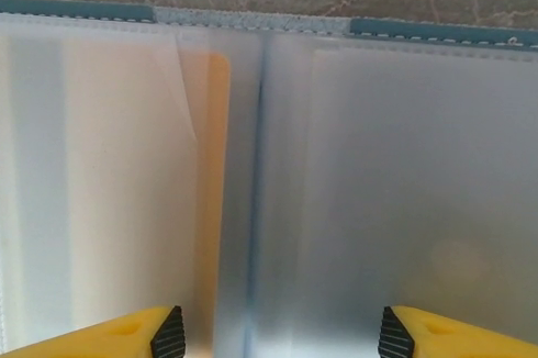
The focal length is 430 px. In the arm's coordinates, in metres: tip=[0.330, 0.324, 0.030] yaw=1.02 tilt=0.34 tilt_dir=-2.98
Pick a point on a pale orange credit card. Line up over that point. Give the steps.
Pale orange credit card: pixel (134, 179)
Going straight down, the gripper lands at: (284, 319)
Error right in the image ≈ -0.032 m
Error up in the image ≈ 0.032 m
Image right, in the arm's axes = (cos(yaw), sin(yaw)) = (cos(1.02), sin(1.02)) = (0.523, 0.852)
Image up, in the arm's axes = (-sin(yaw), cos(yaw)) = (-0.852, 0.523)
Move = error right × image right + error up × image up = -0.032 × (0.523, 0.852) + 0.032 × (-0.852, 0.523) = (-0.044, -0.011) m
Goal = tip + move = (0.330, 0.324) + (-0.044, -0.011) = (0.286, 0.313) m
Distance to move = √((-0.044)² + (-0.011)²) = 0.045 m
Lined up already (within 0.02 m)? 0.045 ≥ 0.02, so no
